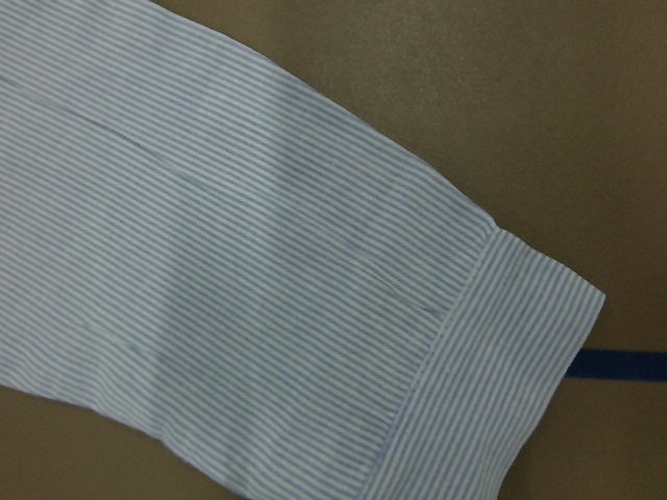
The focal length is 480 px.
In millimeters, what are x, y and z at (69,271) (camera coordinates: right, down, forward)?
(-101, 9, 184)

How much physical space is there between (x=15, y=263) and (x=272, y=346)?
106 millimetres

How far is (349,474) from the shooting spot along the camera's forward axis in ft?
0.53

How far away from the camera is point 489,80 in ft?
0.57

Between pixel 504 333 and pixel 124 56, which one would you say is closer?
pixel 504 333

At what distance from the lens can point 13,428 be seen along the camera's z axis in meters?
0.18

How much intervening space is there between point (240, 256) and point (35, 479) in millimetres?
114

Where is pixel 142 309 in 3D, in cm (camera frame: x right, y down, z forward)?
(-7.2, 2.3, 18.0)

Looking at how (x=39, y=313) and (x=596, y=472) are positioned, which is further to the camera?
(x=39, y=313)

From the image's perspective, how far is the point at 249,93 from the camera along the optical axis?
181 millimetres

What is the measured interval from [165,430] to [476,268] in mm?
126

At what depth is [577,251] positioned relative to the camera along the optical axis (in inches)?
6.57

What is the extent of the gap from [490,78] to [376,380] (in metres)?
0.12

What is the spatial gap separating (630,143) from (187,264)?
0.16 metres

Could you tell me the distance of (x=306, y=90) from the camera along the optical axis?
17.9 cm

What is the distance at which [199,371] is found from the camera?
0.575 feet

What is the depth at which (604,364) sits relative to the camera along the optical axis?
0.537 ft

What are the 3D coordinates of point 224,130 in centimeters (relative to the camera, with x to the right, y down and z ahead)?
(-4.1, -4.4, 18.1)

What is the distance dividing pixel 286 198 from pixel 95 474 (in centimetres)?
12.4

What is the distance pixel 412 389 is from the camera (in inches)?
6.43
